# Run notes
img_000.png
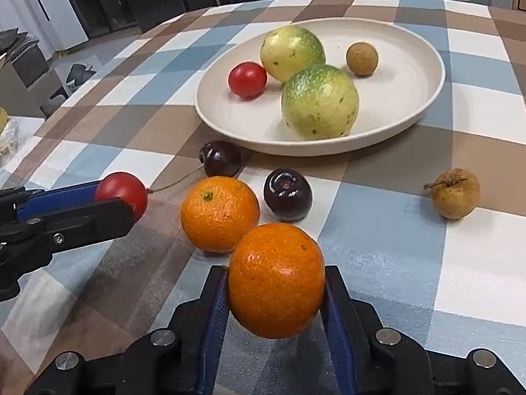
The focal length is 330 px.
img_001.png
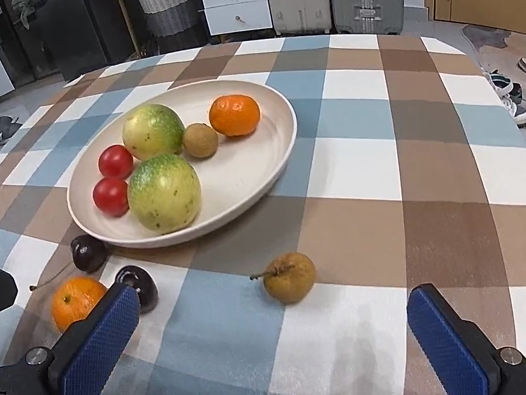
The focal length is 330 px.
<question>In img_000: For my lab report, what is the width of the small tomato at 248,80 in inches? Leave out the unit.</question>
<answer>1.3</answer>
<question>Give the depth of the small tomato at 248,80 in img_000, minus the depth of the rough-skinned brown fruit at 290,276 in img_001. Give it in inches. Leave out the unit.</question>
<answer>3.6</answer>
